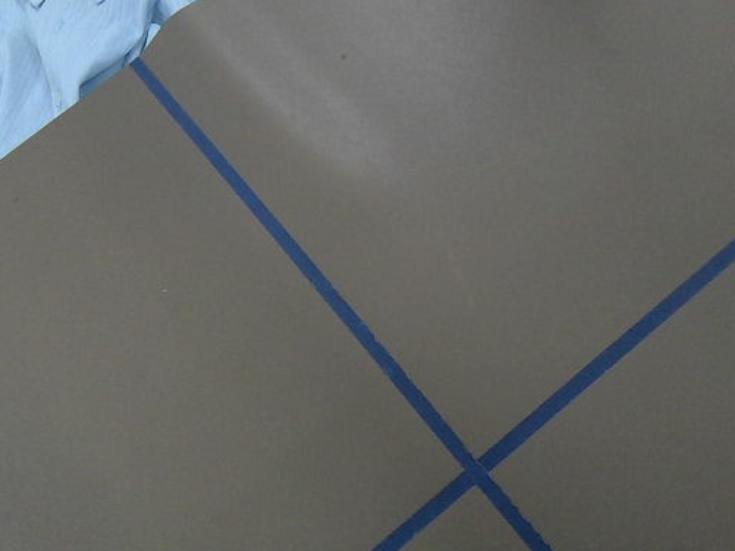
Tell me if the point at x=701, y=74 is farther away than the point at x=690, y=422.
A) No B) Yes
Answer: B) Yes
Tell me if the point at x=129, y=236 is farther away than the point at x=701, y=367.
A) Yes B) No
Answer: A) Yes
Tell me if the point at x=101, y=21 is farther away than the point at x=486, y=547.
A) No B) Yes
Answer: B) Yes
For this image, determine the depth of the point at x=459, y=402.
A) 235 mm B) 751 mm C) 420 mm
Answer: C) 420 mm
Calculate the distance from the point at x=701, y=367 to the point at x=129, y=236.
A) 252 mm B) 602 mm C) 390 mm D) 931 mm
Answer: C) 390 mm
